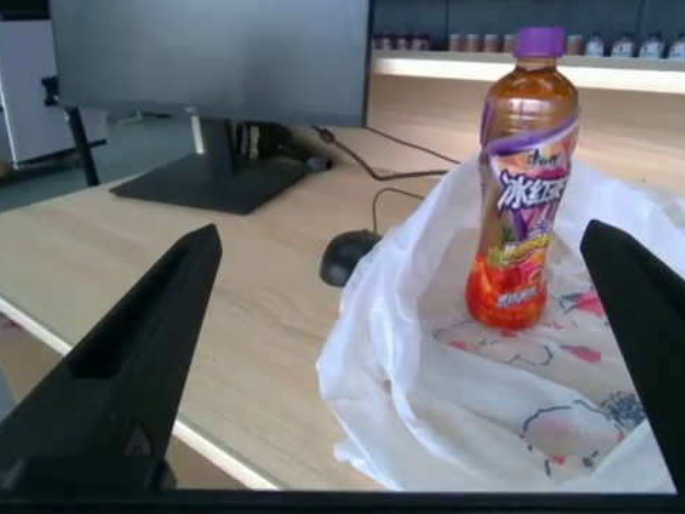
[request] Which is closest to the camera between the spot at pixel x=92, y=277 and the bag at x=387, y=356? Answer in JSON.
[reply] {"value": "bag at x=387, y=356"}
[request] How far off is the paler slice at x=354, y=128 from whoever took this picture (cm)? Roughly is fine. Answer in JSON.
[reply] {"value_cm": null}
